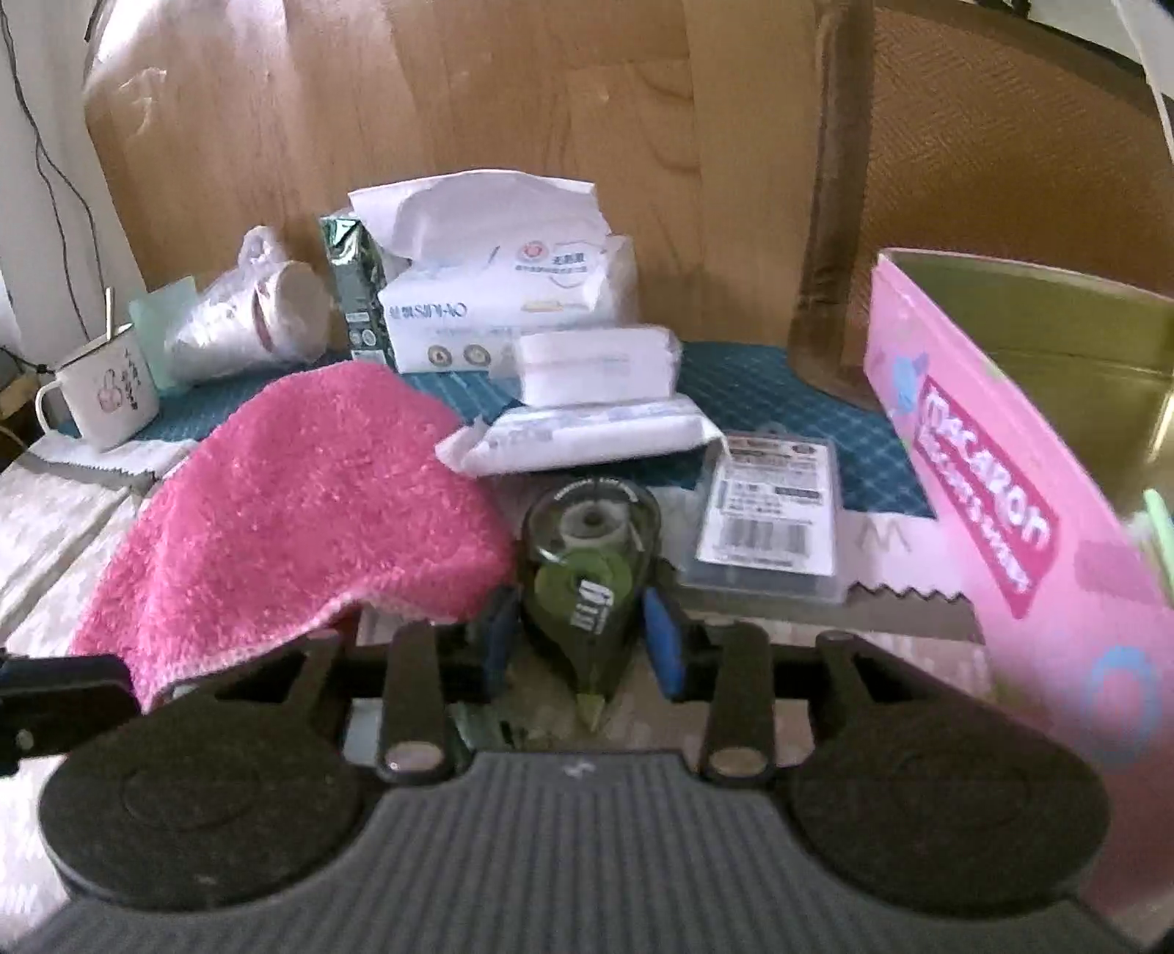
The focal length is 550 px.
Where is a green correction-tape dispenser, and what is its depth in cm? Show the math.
Pixel: (593, 534)
Endpoints: (524, 584), (632, 612)
Size in pixels = sqrt((632 - 524)^2 + (612 - 584)^2) = 112 px
True size: about 2.8 cm
Depth = focal length * true size / size in pixels = 550 * 2.8 / 112 = 13.8 cm
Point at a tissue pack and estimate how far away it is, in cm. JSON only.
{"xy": [491, 256], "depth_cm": 30.0}
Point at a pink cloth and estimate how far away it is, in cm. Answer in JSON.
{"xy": [320, 501], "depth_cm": 16.5}
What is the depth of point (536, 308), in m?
0.29
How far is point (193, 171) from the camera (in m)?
0.39
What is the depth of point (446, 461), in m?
0.19
